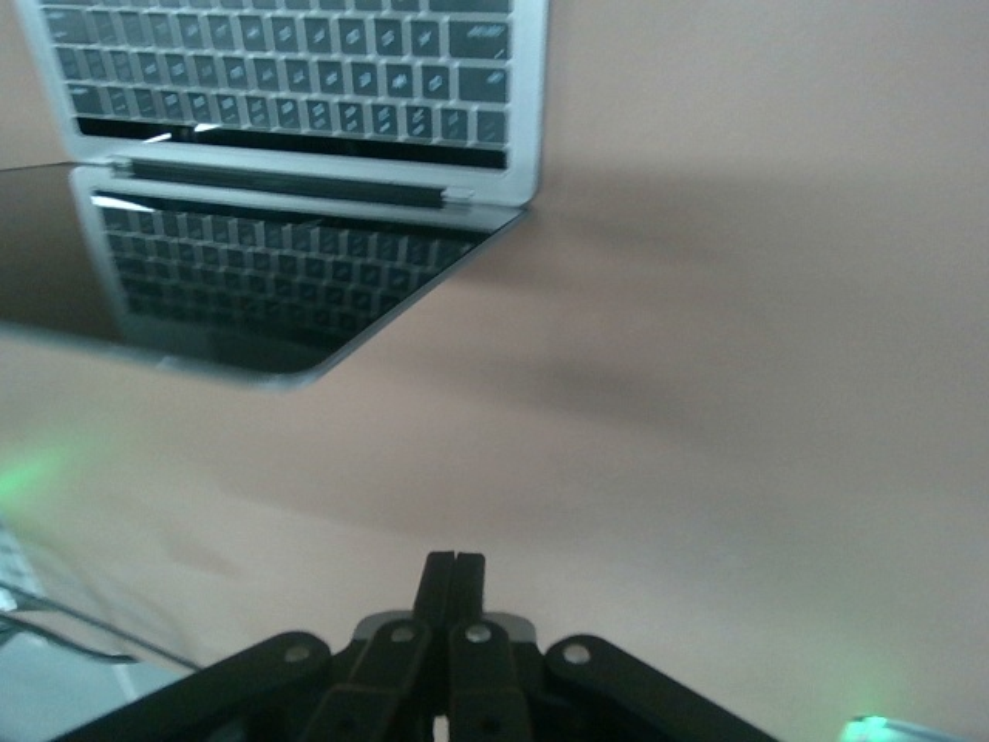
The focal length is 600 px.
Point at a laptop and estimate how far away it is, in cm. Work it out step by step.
Position in the image: (297, 163)
Opposite edges: (70, 190), (535, 190)
Size in the image = 535 − 70 = 465 px
True size ≈ 25.3 cm
Depth = focal length × true size / size in the image = 600 × 25.3 / 465 = 32.6 cm
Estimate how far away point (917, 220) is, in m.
0.26
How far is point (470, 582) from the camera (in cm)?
14.2
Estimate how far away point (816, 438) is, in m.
0.32
